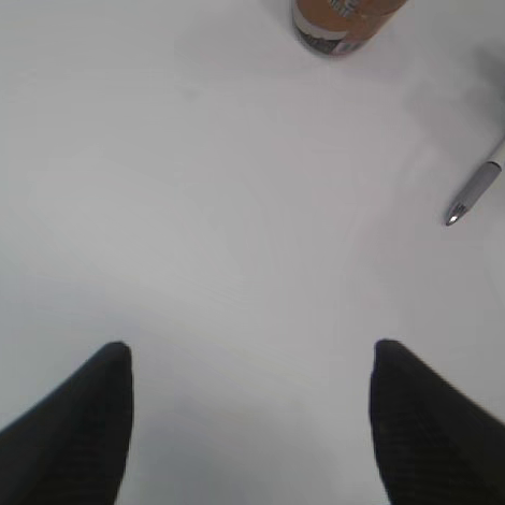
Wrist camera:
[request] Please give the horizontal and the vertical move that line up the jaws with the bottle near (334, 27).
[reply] It needs 0.049m right and 0.077m up.
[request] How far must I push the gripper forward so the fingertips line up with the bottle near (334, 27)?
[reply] Close to 0.231m.
